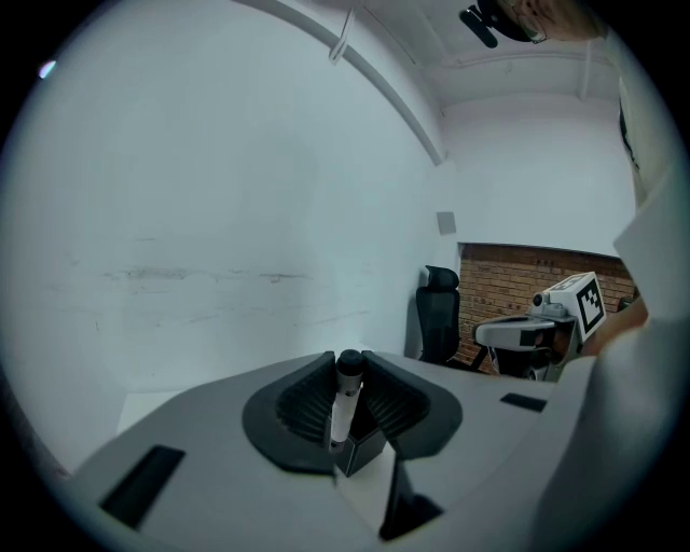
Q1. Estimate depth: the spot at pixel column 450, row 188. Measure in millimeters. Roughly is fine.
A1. roughly 1152 millimetres

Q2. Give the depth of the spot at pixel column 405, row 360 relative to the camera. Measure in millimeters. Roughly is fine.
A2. roughly 87 millimetres

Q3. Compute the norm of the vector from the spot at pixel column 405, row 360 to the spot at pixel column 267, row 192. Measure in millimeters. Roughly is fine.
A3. roughly 430 millimetres

